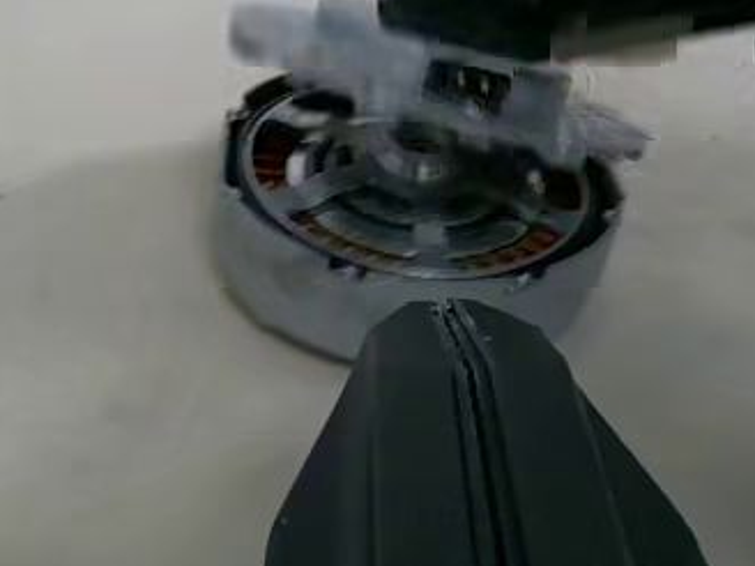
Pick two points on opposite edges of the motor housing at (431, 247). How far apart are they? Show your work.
Actual size ≈ 8.2 cm
Edge pixels: (217, 192), (592, 289)
Size in the image = √((592 - 217)² + (289 - 192)²) = 387 px
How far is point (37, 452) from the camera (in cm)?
15.8
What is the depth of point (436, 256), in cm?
17.7
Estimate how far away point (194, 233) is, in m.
0.215
